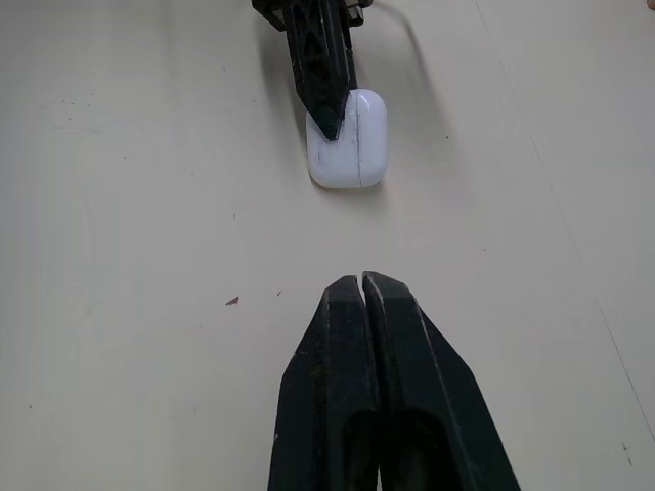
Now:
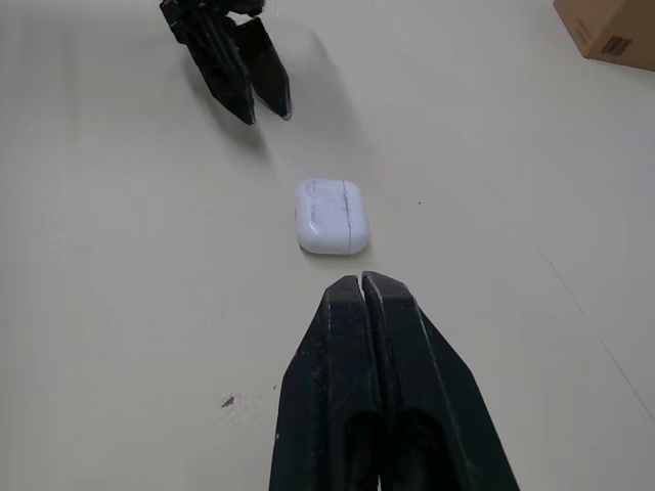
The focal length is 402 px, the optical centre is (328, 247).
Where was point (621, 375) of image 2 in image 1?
[619, 341]
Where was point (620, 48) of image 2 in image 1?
out of view
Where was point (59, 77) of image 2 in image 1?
out of view
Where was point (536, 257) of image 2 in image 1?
[563, 217]
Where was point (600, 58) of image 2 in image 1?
out of view
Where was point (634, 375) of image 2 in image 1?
[630, 343]
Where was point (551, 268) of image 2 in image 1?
[575, 230]
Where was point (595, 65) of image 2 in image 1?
out of view
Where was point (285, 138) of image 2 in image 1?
hidden
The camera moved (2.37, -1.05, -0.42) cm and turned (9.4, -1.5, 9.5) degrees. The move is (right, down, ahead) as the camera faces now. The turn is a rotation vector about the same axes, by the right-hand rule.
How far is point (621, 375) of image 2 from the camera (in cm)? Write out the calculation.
Match in image 1: (619, 341)
Lens distortion: small
With the camera's turn undone = (619, 341) rotated by (-9.4, 1.5, -9.5) degrees = (667, 362)
Parallax in x = 667 − 621 = 46 px
Pixels from centre = 667 − 328 = 339 px
Depth = (focal length × move right − pixels from centre × move ahead) / parallax = (402 × 2.37 − 339 × (-0.42)) / 46 = (952.74 − (-142.38)) / 46 = 1095.12 / 46 = 23.8 cm
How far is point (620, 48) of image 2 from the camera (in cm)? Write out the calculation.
Match in image 1: out of view, so can't triangulate
Estimated depth ≈ 46.4 cm
